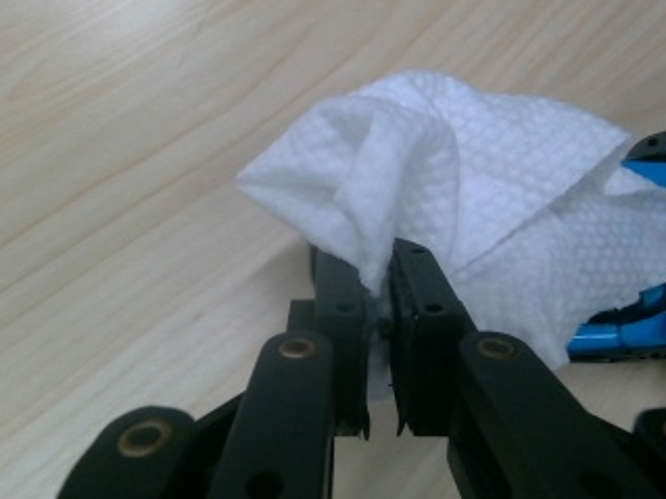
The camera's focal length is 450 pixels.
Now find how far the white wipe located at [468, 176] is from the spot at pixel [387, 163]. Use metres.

0.024 m

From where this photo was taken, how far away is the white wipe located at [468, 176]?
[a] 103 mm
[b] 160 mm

a

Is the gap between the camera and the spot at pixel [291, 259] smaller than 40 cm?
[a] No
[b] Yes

b

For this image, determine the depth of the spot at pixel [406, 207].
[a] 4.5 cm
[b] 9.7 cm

b

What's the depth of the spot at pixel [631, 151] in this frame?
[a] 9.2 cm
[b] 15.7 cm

b

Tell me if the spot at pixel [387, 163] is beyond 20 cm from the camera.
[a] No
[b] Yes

a

